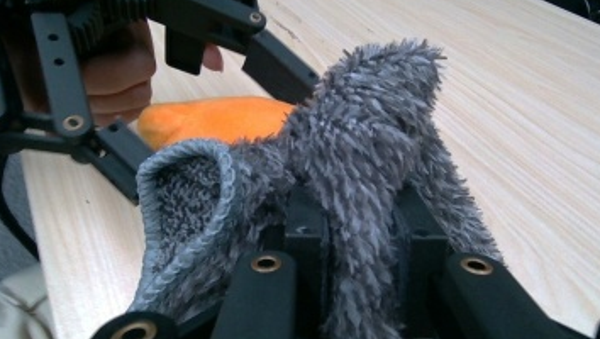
- The point at column 556, row 36 is how far from the camera (cm)? Format: JSON
- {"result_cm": 41.1}
- How far does the camera sit from the cloth near column 370, row 127 (cm)? Format: JSON
- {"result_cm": 7.9}
- In this picture, how far from the camera is the point at column 363, row 226 (cm)? Format: JSON
- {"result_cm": 7.5}
- Which is farther away in this picture, the point at column 121, row 46 or the point at column 11, row 34? Format: JSON
- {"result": "point at column 121, row 46"}
- the point at column 502, row 72 vs the point at column 131, row 92, which is further away
Format: JSON
- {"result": "point at column 502, row 72"}
- Say whether the point at column 327, row 205 is located less than 4 cm from the camera that shot this. Format: JSON
- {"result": false}
